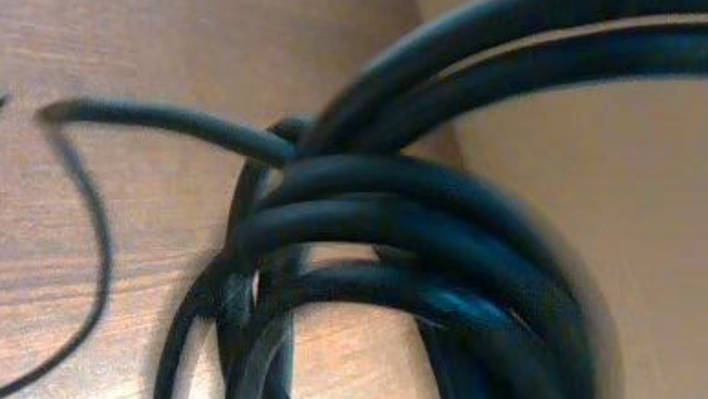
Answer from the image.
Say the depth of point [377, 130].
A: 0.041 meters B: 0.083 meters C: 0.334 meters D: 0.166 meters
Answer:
B
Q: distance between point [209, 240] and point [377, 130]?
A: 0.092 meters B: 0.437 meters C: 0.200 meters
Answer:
B
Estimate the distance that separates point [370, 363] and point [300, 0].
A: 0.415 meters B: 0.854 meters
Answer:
A
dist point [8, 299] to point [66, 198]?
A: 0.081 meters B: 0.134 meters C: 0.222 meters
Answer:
A
